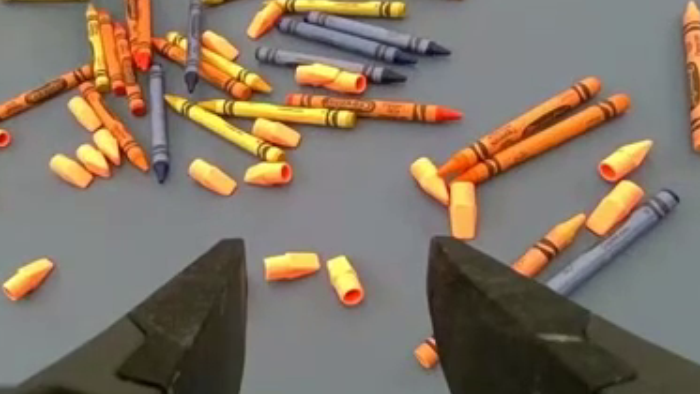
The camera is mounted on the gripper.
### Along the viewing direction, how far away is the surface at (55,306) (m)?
0.288m

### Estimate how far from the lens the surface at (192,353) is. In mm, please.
65mm

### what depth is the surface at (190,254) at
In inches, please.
11.5in

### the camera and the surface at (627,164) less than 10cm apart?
nope

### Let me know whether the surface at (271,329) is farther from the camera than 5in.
yep

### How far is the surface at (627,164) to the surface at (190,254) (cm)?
20.1cm

